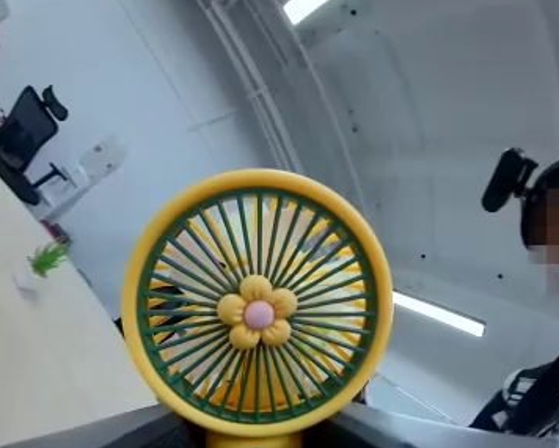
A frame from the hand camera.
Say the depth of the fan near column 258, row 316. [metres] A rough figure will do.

Somewhere near 0.07 metres.

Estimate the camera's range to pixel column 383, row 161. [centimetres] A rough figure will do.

Maybe 312 centimetres.

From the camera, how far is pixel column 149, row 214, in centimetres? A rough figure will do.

245 centimetres from the camera.

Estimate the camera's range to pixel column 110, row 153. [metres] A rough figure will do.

Estimated at 2.07 metres.

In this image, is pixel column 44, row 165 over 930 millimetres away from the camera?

Yes.

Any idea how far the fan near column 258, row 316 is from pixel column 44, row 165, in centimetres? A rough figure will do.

Looks like 294 centimetres.

